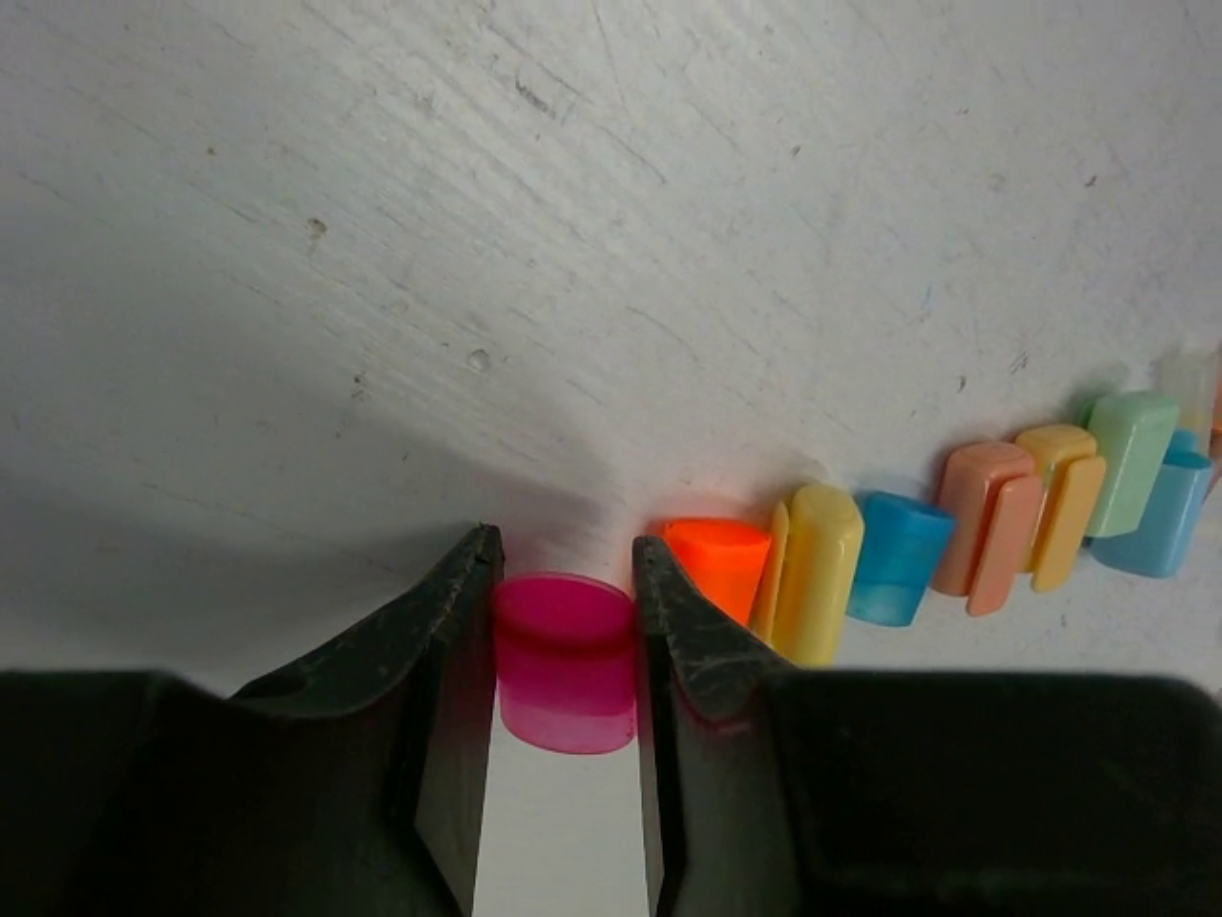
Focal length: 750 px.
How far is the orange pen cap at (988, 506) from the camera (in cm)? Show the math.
Real size ~ 4.1 cm
Edge pixels: (966, 595), (1004, 443)
Size in the image = sqrt((1004 - 966)**2 + (595 - 443)**2) = 157 px
Distance from the camera = focal length * real size / size in the image = 750 * 4.1 / 157 = 19.6 cm
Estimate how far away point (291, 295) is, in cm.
11.9
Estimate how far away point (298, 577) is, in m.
0.14
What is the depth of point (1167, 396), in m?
0.20
